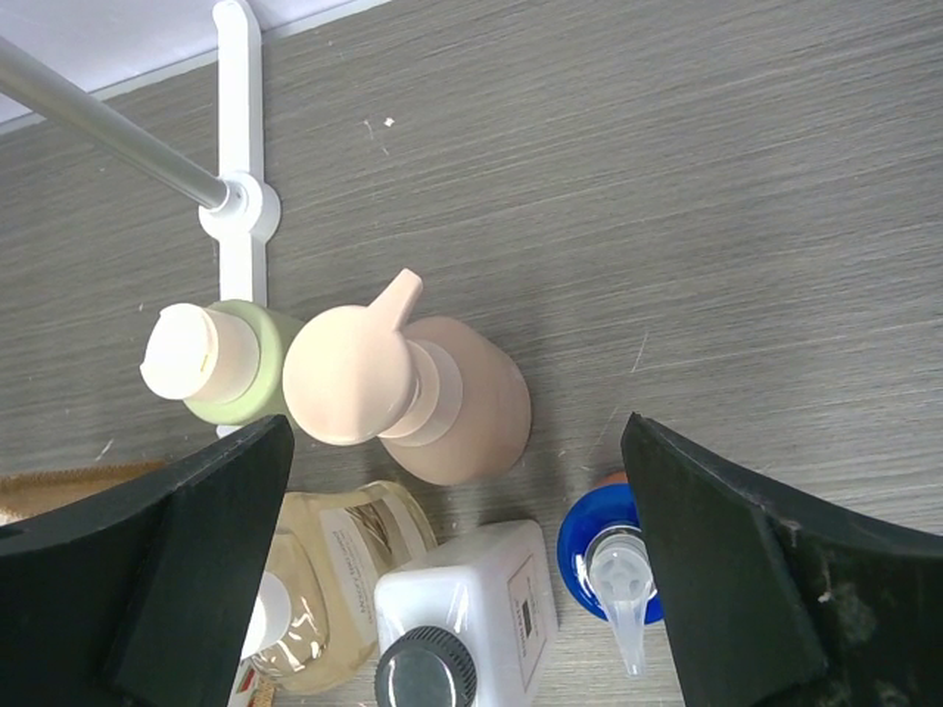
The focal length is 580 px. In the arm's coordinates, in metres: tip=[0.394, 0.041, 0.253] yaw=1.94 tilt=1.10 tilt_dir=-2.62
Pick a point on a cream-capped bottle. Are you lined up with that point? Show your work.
Cream-capped bottle: at (447, 367)
Spot straight below the gripper: (563, 460)
Gap right in the image ≈ -0.030 m
Gap up in the image ≈ 0.034 m
Image right, in the arm's axes = (cos(yaw), sin(yaw)) = (cos(1.94), sin(1.94)) = (-0.361, 0.933)
Image up, in the arm's axes = (-sin(yaw), cos(yaw)) = (-0.933, -0.361)
Move = gap right × image right + gap up × image up = -0.030 × (-0.361, 0.933) + 0.034 × (-0.933, -0.361) = (-0.021, -0.040) m
Target = tip + move = (0.394, 0.041) + (-0.021, -0.040) = (0.373, 0.001) m
Length of the move = √((-0.021)² + (-0.040)²) = 0.045 m
Lined up (within 0.02 m)? 0.045 ≥ 0.02, so no
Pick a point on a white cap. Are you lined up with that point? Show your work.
White cap: at (201, 357)
Spot straight below the gripper: (563, 460)
Gap right in the image ≈ -0.150 m
Gap up in the image ≈ 0.044 m
Image right, in the arm's axes = (cos(yaw), sin(yaw)) = (cos(1.94), sin(1.94)) = (-0.361, 0.933)
Image up, in the arm's axes = (-sin(yaw), cos(yaw)) = (-0.933, -0.361)
Move = gap right × image right + gap up × image up = -0.150 × (-0.361, 0.933) + 0.044 × (-0.933, -0.361) = (0.013, -0.156) m
Target = tip + move = (0.394, 0.041) + (0.013, -0.156) = (0.407, -0.115) m
Length of the move = √(0.013² + (-0.156)²) = 0.157 m
Lined up (within 0.02 m)? 0.157 ≥ 0.02, so no
